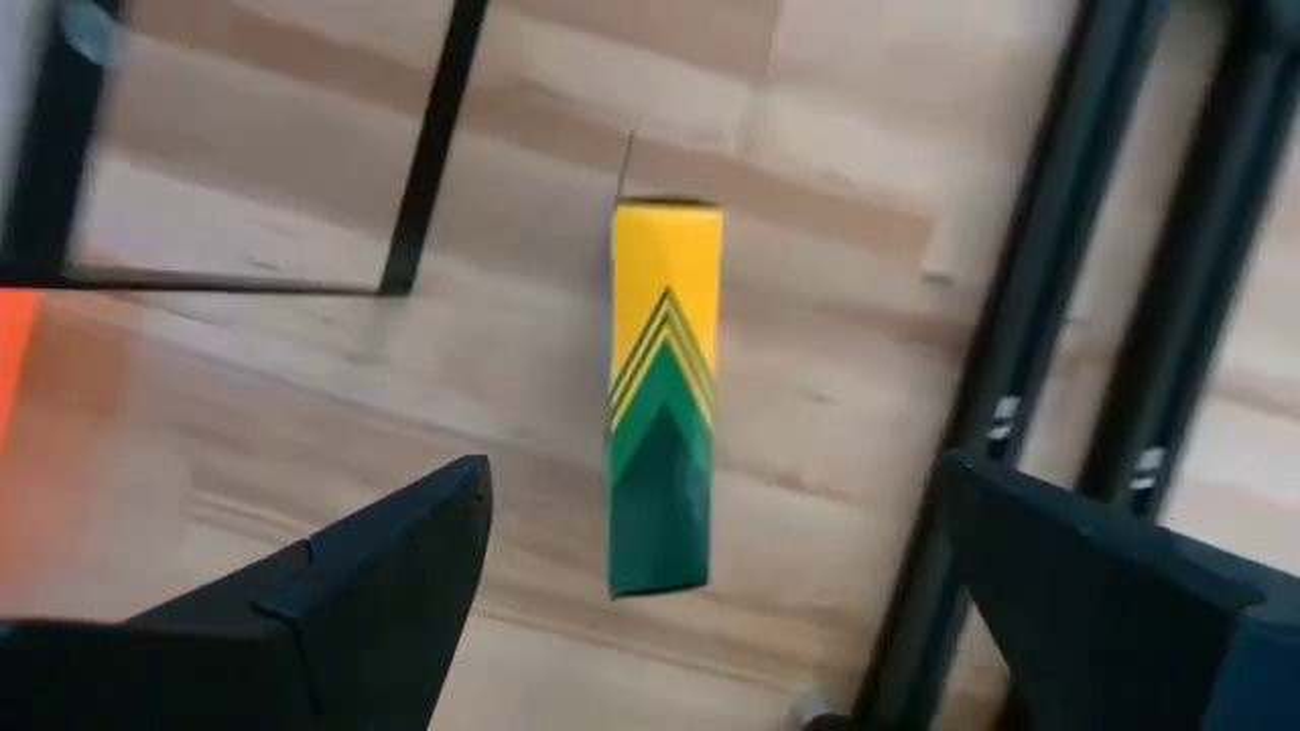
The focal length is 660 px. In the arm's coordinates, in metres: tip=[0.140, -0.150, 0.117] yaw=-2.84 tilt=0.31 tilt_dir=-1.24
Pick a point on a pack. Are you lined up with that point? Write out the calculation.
Pack: pixel (667, 396)
Spot straight below the gripper: (707, 428)
Gap right in the image ≈ -0.010 m
Gap up in the image ≈ 0.008 m
Image right, in the arm's axes = (cos(yaw), sin(yaw)) = (cos(-2.84), sin(-2.84)) = (-0.955, -0.297)
Image up, in the arm's axes = (-sin(yaw), cos(yaw)) = (0.297, -0.955)
Move = gap right × image right + gap up × image up = -0.010 × (-0.955, -0.297) + 0.008 × (0.297, -0.955) = (0.012, -0.005) m
Goal = tip + move = (0.140, -0.150) + (0.012, -0.005) = (0.152, -0.155) m
Length of the move = √(0.012² + (-0.005)²) = 0.013 m
Lined up (within 0.02 m)? 0.013 < 0.02, so yes
